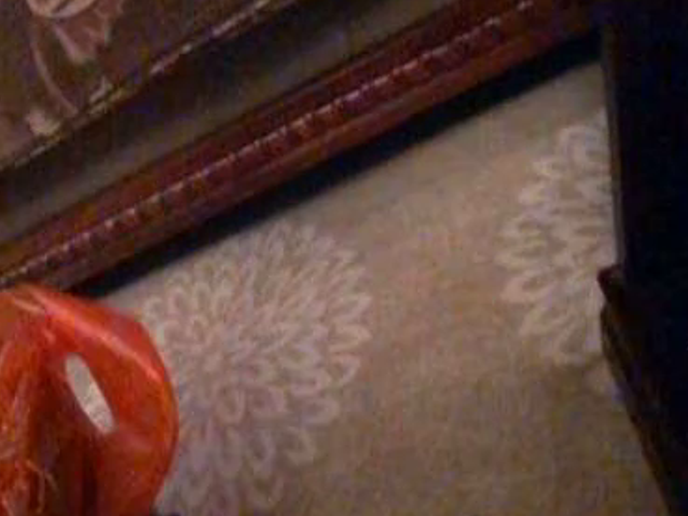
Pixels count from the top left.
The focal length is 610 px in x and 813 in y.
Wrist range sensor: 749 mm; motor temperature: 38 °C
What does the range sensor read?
The wrist range sensor reads 749 mm.

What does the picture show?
A dim, tilted view of a beige surface with pale petal patterns, with dark reddish wooden trim above it, a dark object on the right and an orange-red plastic bag at the lower left.

Check which of the bag @ x=13, y=414 and the point at x=347, y=243 is farther from the camera.
The point at x=347, y=243

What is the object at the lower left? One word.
Bag

